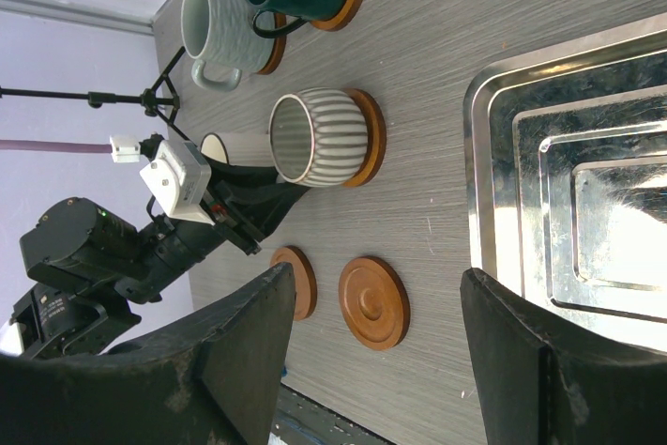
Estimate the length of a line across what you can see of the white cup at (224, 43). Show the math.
Physical span ≈ 11.6 cm
Edge pixels: (184, 43), (273, 43)
Apparent span = 273 - 184 = 89 px
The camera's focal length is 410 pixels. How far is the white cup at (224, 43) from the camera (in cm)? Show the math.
Depth = focal length · physical span / apparent span = 410 · 11.6 / 89 = 53.4 cm
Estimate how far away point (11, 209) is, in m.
0.761
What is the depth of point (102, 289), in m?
0.362
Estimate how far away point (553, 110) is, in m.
0.301
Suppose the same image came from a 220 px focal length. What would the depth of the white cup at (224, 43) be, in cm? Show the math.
Depth = focal length · physical span / apparent span = 220 · 11.6 / 89 = 28.7 cm
